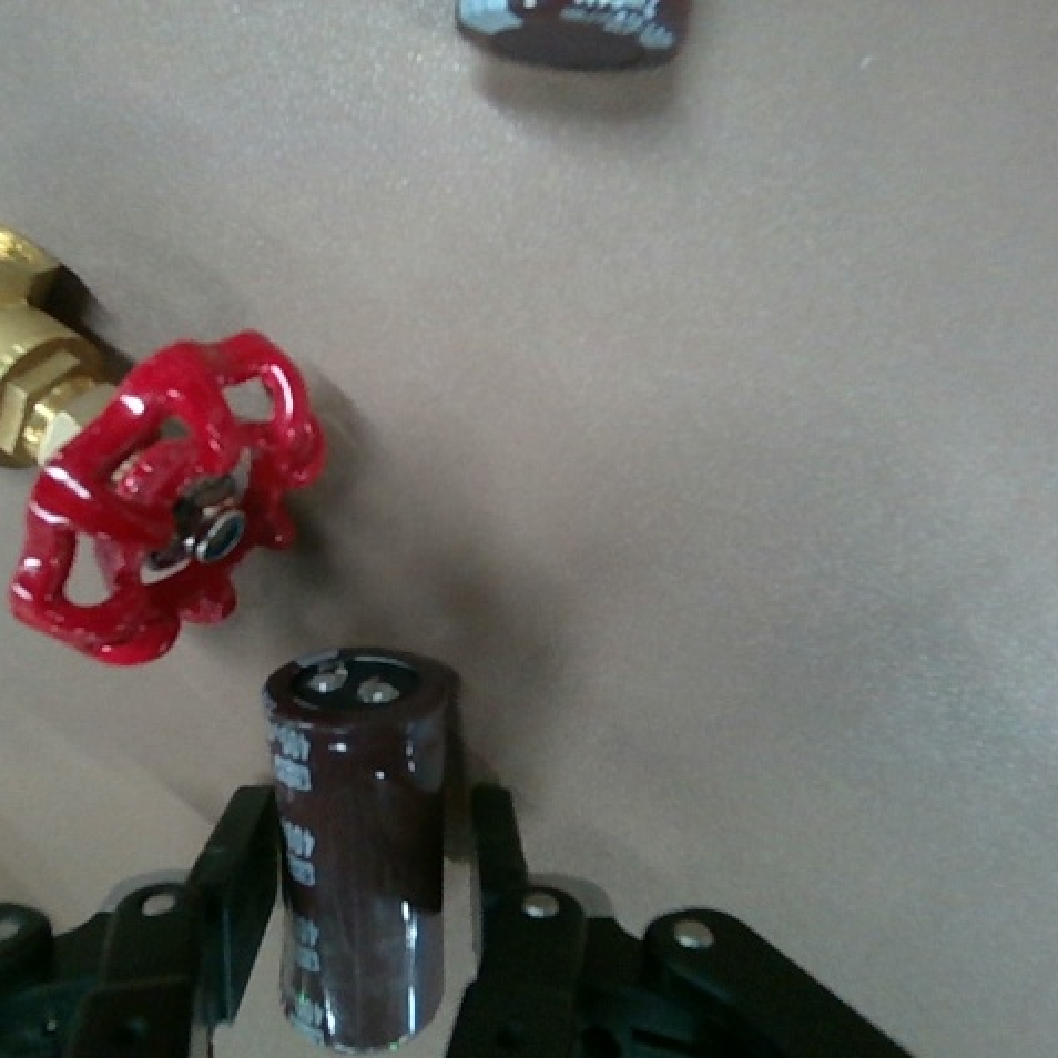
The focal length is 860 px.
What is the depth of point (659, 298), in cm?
13.1
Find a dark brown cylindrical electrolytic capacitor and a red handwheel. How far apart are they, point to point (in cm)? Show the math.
Dark brown cylindrical electrolytic capacitor: at (360, 843), depth ~ 13.2 cm
Red handwheel: at (96, 480), depth ~ 10.0 cm
Difference across the image ~ 6.1 cm
Depth difference = 13.2 - 10.0 = 3.2 cm
Distance = sqrt(difference across the image**2 + depth difference**2) = sqrt(6.1**2 + 3.2**2) = 6.9 cm
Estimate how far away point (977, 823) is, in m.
0.15
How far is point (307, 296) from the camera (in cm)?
13.7
